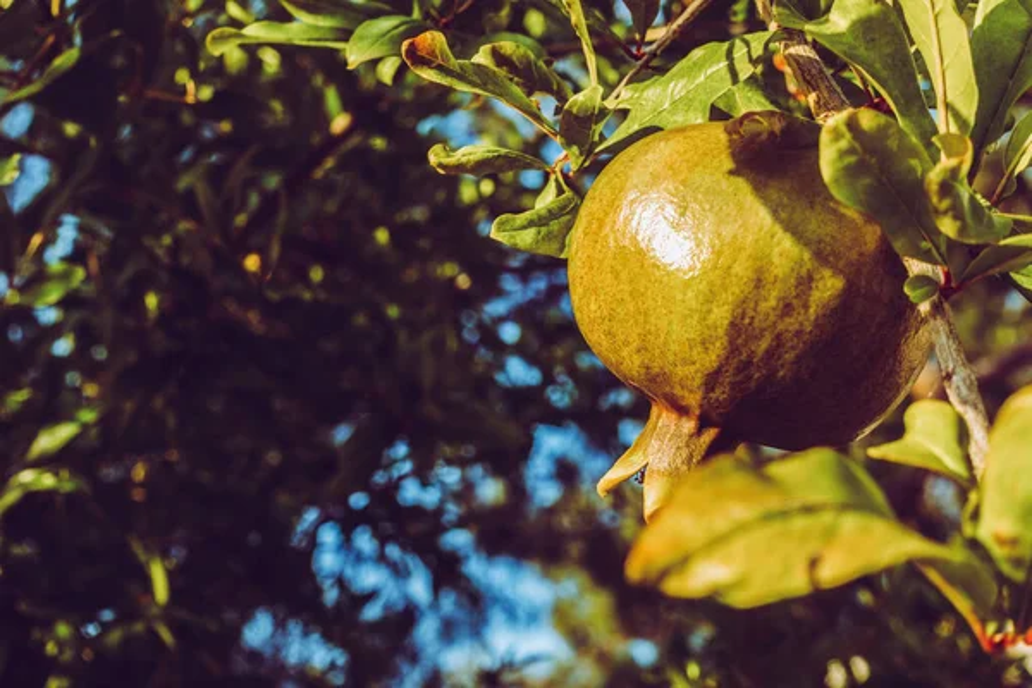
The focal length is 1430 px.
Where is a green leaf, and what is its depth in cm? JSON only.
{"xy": [774, 532], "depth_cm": 24.6}
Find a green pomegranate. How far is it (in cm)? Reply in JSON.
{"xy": [738, 296], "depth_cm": 33.5}
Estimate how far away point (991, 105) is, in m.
0.34
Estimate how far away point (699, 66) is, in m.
0.39
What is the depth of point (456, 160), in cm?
38.4
